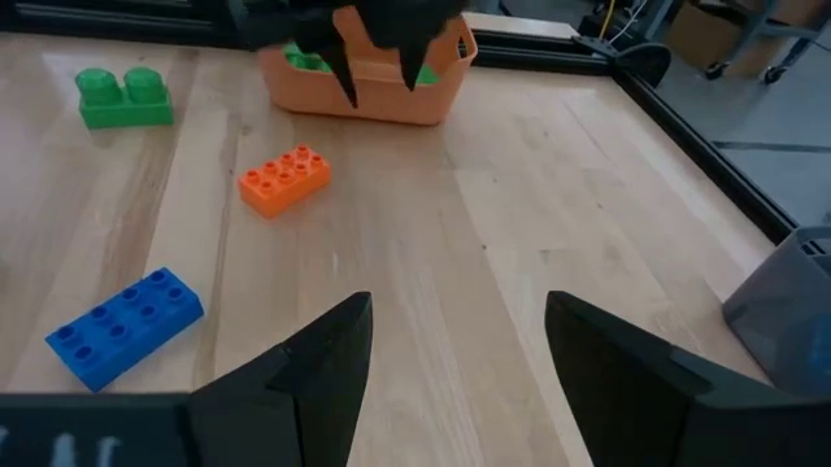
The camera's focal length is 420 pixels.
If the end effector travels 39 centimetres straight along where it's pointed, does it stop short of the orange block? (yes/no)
no
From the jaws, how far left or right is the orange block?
11.0 centimetres to the left
